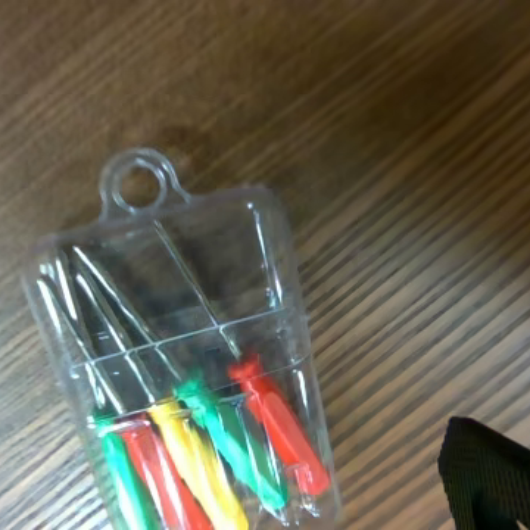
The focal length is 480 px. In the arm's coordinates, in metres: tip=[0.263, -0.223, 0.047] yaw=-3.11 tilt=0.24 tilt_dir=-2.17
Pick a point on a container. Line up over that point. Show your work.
Container: at (165, 292)
Spot straight below the gripper: (187, 333)
Offset right in the image ~ -0.007 m
Offset up in the image ~ 0.013 m
Image right, in the arm's axes = (cos(yaw), sin(yaw)) = (cos(-3.11), sin(-3.11)) = (-1.000, -0.032)
Image up, in the arm's axes = (-sin(yaw), cos(yaw)) = (0.032, -1.000)
Move = offset right * image right + offset up * image up = -0.007 * (-1.000, -0.032) + 0.013 * (0.032, -1.000) = (0.007, -0.013) m
New position = tip + move = (0.263, -0.223) + (0.007, -0.013) = (0.270, -0.236) m
Distance to move = sqrt(0.007**2 + (-0.013)**2) = 0.015 m
Lined up already (within 0.02 m)? 0.015 < 0.02, so yes
